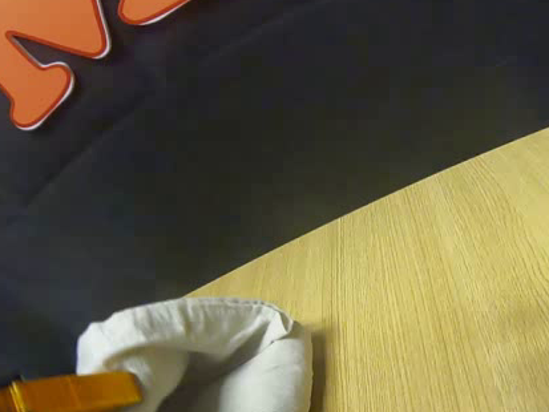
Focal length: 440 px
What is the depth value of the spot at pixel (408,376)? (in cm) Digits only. 31.8
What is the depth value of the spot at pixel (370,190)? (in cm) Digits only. 57.6
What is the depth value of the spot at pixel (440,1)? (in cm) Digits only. 38.2
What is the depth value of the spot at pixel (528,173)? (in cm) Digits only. 42.6
